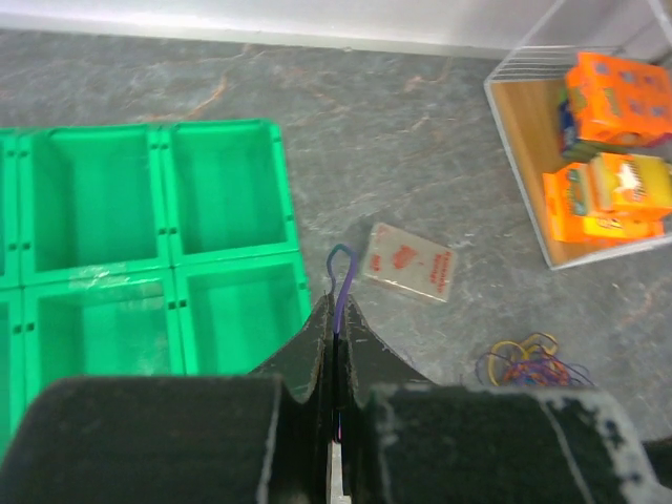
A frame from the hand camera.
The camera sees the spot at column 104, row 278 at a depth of 0.359 metres.
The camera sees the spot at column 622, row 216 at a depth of 0.535 metres.
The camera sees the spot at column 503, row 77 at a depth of 0.628 metres.
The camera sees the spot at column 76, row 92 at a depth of 0.476 metres.
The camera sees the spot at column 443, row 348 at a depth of 0.502 metres.
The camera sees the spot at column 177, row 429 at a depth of 0.031 metres.
